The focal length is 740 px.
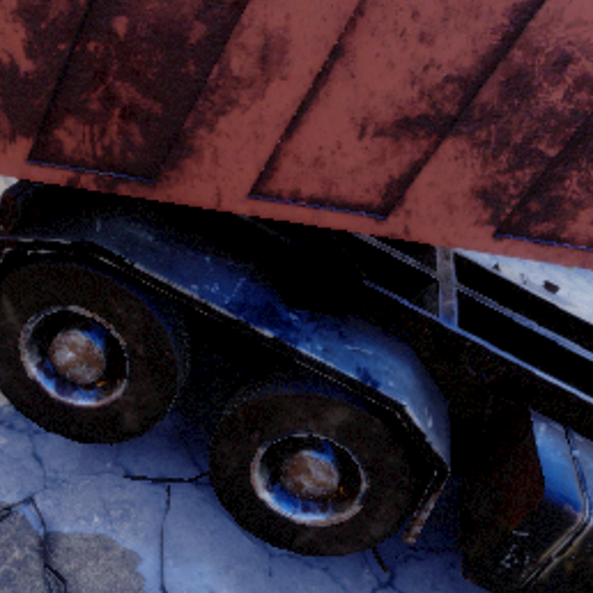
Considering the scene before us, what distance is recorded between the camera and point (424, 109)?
128 inches

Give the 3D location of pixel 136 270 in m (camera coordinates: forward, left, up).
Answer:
(3.94, 0.88, 0.14)

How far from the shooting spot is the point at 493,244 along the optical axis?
135 inches

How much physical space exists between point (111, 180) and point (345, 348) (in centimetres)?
162

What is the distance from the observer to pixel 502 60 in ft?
10.1

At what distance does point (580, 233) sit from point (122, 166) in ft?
7.10

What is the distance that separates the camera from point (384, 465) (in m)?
4.30

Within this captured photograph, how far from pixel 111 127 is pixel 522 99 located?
1.87 meters

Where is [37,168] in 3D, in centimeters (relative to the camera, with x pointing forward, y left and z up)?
(361, 130, 64)

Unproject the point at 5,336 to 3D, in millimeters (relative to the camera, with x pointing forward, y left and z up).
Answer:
(4333, 1761, -243)

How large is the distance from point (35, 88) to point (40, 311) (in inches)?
53.3

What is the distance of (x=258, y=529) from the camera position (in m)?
4.68

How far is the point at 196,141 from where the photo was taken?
3.43 meters

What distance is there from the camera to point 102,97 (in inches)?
135

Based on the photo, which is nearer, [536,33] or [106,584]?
[536,33]

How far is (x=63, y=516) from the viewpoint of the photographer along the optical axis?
4.18 metres

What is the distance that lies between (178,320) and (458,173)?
186cm

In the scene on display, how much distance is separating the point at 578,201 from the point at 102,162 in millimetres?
2226

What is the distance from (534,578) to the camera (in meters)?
4.16
